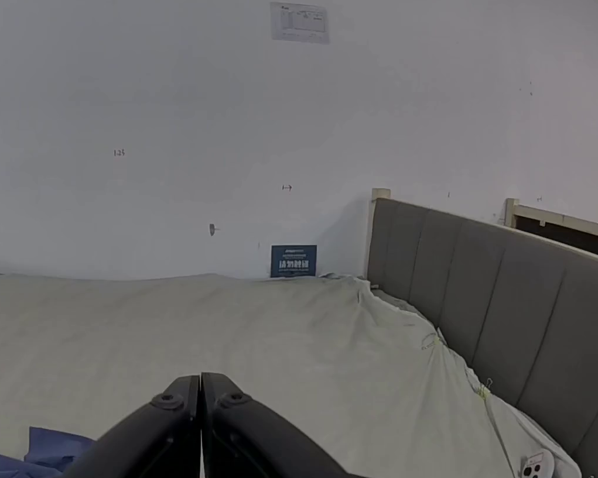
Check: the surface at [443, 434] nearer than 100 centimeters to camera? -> yes
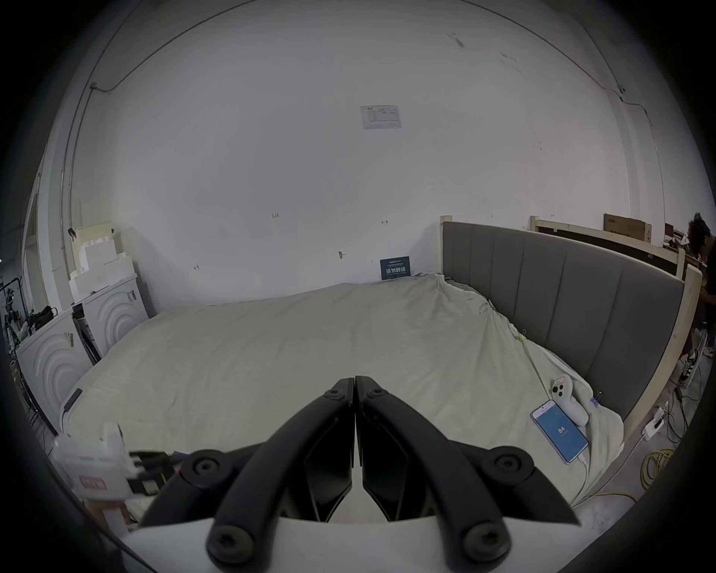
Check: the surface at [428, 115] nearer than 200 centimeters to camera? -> yes
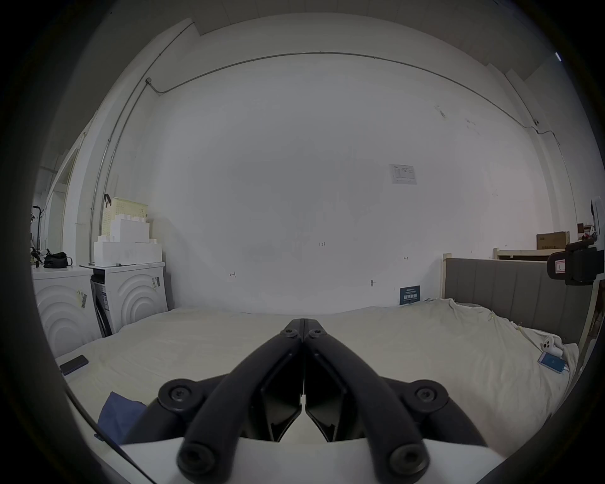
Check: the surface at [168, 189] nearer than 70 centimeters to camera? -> no
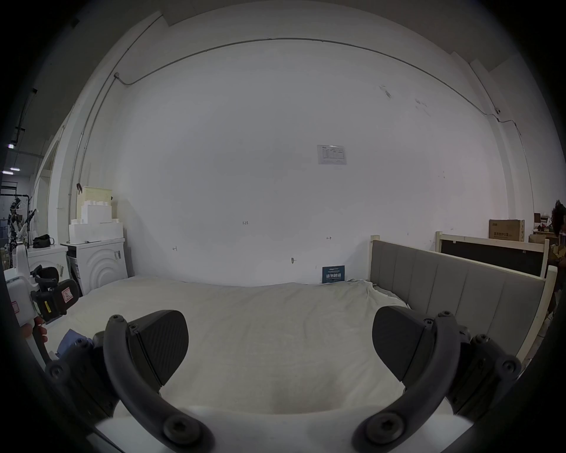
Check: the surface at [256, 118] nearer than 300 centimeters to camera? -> yes
